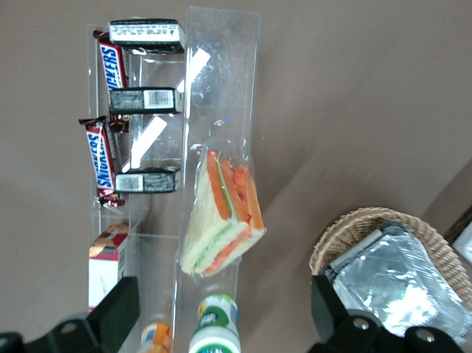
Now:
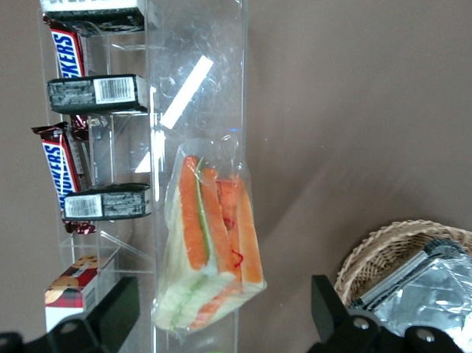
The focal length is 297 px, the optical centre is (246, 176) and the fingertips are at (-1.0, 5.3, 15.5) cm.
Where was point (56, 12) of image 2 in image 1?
[121, 41]
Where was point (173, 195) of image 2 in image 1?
[203, 176]
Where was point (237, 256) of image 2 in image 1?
[247, 215]
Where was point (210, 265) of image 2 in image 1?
[233, 218]
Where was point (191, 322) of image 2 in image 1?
[208, 266]
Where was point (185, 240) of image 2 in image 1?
[216, 204]
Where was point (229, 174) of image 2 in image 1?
[239, 164]
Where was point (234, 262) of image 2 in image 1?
[246, 218]
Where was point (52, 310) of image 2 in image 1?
[95, 261]
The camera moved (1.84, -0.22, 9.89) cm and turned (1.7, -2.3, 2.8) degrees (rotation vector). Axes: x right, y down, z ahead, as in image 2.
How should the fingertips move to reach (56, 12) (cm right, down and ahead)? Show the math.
Match in image 1: (121, 41)
Lens distortion: small
Without the rotation = (121, 41) rotated by (-1.7, 2.3, -2.8) degrees = (130, 59)
Parallax in x = 130 − 56 = 74 px
Pixels from centre = 130 − 246 = -116 px
Depth = (focal length × move right − pixels from centre × move ahead) ÷ parallax = (297 × 1.84 − (-116) × 9.89) ÷ 74 = (546.48 − (-1147.24)) ÷ 74 = 1693.72 ÷ 74 = 22.9 cm
Right of the camera ≈ -14.8 cm
Down from the camera ≈ -12.8 cm
Offset = (right, down, depth) − fingertips = (-14.8, -12.8, 22.9) − (-1.0, 5.3, 15.5) = (-13.8, -18.1, 7.4) cm
Is that point where the fingertips would close? no
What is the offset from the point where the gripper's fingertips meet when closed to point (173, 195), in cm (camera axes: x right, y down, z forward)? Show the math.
Match in image 1: (203, 176)
Lens distortion: small
Without the rotation = (203, 176) rotated by (-1.7, 2.3, -2.8) degrees = (215, 187)
Parallax in x = 215 − 173 = 42 px
Pixels from centre = 215 − 246 = -31 px
Depth = (focal length × move right − pixels from centre × move ahead) ÷ parallax = (297 × 1.84 − (-31) × 9.89) ÷ 42 = (546.48 − (-306.59)) ÷ 42 = 853.07 ÷ 42 = 20.3 cm
Right of the camera = (x − centre x) × depth ÷ focal length = (173 − 246) × 20.3 ÷ 297 = -5.0 cm
Down from the camera = (y − centre y) × depth ÷ focal length = (195 − 176) × 20.3 ÷ 297 = 1.3 cm
Offset = (right, down, depth) − fingertips = (-5.0, 1.3, 20.3) − (-1.0, 5.3, 15.5) = (-4.0, -4.0, 4.8) cm
Is that point where the fingertips would close? no
